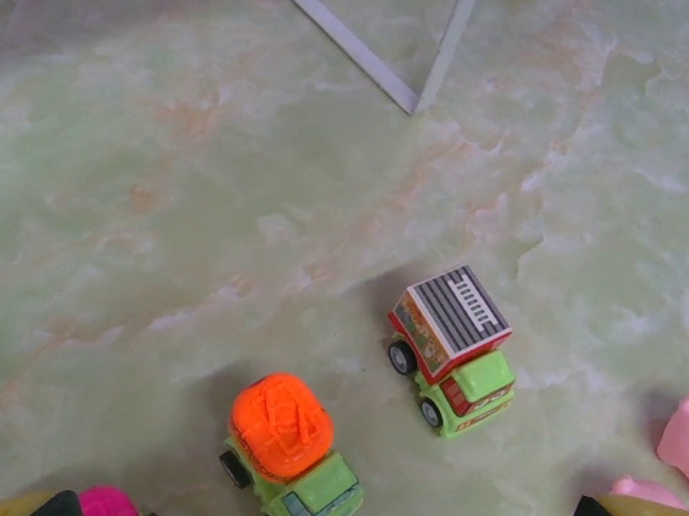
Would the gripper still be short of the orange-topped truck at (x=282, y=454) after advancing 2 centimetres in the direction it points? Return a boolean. True
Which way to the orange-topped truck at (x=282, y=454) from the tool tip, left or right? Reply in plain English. To grasp the orange-topped truck at (x=282, y=454), the jaws have to slide left.
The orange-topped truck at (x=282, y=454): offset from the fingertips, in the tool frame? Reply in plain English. The hand-frame displacement from the fingertips to the orange-topped truck at (x=282, y=454) is 1.3 centimetres to the left, 4.2 centimetres down and 5.1 centimetres forward.
